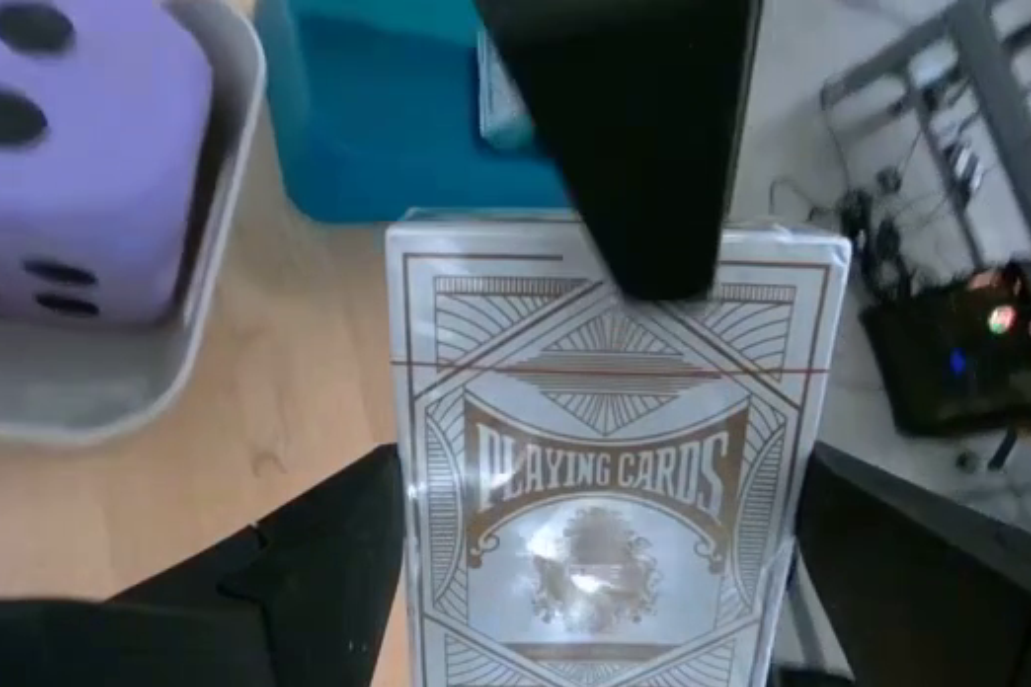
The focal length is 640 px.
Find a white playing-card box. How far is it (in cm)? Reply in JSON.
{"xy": [603, 474], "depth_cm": 9.8}
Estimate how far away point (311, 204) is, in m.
0.26
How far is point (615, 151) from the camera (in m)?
0.07
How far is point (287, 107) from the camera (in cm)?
23.7
